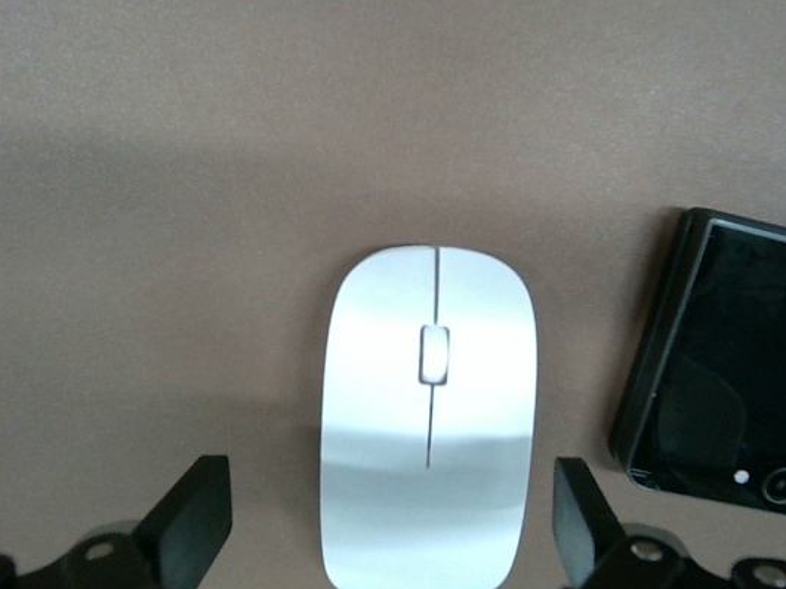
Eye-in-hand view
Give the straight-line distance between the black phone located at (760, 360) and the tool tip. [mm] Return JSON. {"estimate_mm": 112}
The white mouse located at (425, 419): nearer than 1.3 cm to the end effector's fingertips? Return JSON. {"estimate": false}
